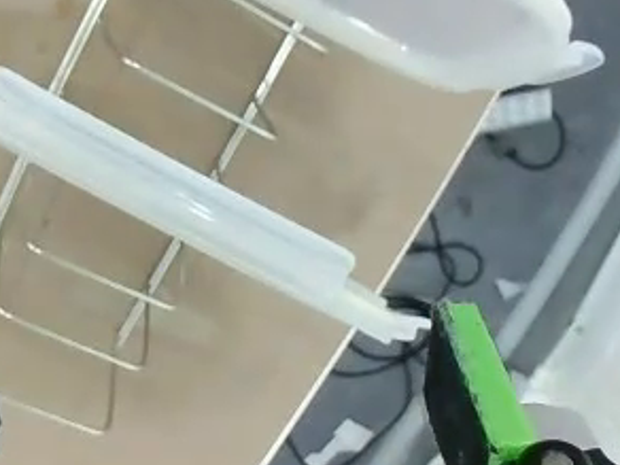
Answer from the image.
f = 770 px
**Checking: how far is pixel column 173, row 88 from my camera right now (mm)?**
363 mm.

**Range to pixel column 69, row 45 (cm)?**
34.4 cm.

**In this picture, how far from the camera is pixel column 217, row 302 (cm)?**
41.5 cm.

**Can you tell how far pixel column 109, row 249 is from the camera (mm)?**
386 mm.

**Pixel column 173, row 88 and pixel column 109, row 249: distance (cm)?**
9.0 cm.

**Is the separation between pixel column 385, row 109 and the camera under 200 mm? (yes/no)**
No.

